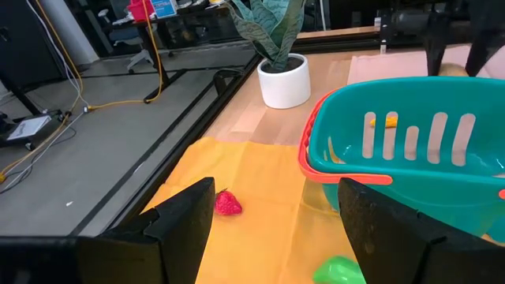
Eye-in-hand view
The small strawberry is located 21 centimeters from the end effector's fingertips.
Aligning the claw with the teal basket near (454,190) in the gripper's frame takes 13 centimeters right and 4 centimeters down.
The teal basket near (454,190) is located 15 centimeters from the end effector's fingertips.
